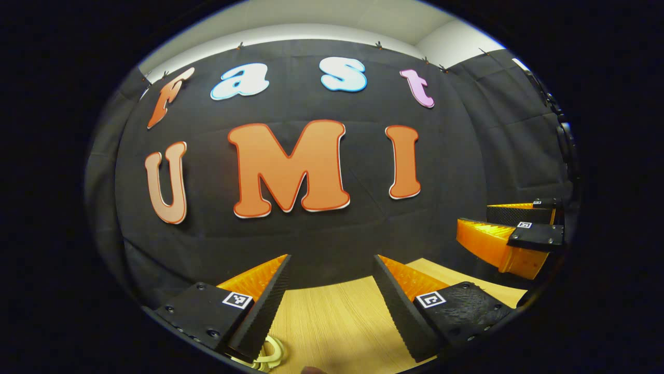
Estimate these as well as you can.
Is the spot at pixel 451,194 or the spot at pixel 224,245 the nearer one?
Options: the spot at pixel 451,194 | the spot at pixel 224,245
the spot at pixel 224,245

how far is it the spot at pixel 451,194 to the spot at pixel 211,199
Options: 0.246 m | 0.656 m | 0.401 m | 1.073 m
1.073 m

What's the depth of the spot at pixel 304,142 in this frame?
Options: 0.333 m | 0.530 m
0.530 m

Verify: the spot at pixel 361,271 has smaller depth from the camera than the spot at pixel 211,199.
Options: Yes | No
No

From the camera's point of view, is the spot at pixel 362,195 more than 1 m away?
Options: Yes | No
No

